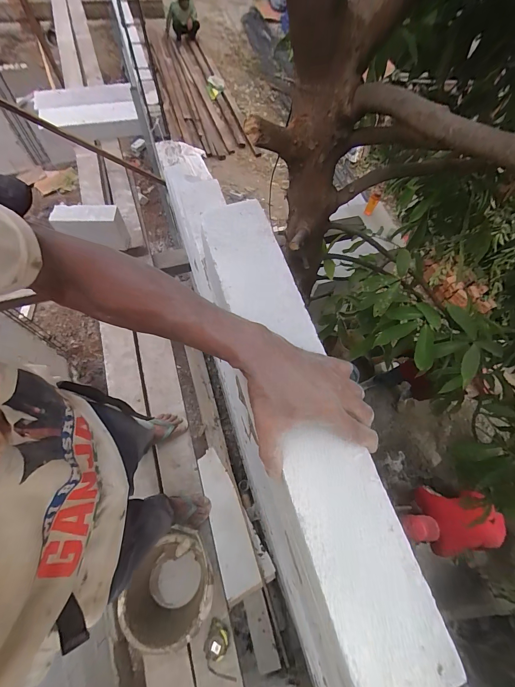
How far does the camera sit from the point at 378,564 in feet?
1.001

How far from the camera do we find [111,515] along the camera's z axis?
0.387m

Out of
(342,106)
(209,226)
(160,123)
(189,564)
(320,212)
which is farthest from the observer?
(160,123)

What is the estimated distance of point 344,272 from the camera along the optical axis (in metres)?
1.676

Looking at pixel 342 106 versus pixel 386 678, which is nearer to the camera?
pixel 386 678

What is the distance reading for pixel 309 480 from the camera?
0.333 m

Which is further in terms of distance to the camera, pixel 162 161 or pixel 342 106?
pixel 162 161

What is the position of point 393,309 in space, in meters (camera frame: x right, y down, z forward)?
(0.585, -0.149, 1.345)

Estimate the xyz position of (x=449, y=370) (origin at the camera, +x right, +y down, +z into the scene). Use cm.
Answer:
(91.4, 13.0, 148.4)

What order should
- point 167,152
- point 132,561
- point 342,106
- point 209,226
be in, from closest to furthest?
point 209,226 → point 132,561 → point 342,106 → point 167,152

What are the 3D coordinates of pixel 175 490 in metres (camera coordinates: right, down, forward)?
(-0.344, 0.614, 1.304)

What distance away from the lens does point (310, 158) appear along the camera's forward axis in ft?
3.259

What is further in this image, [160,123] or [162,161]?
[160,123]

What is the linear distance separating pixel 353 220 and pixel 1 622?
226.9 centimetres

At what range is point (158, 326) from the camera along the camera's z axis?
328mm

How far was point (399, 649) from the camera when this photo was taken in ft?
0.913

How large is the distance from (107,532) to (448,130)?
3.126 ft

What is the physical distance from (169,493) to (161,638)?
1.471 ft

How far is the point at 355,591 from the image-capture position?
11.62 inches

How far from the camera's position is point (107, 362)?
5.023 feet

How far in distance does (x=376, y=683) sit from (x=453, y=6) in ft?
7.442

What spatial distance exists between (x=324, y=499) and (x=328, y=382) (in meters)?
0.123

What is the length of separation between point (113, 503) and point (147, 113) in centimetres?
259.3
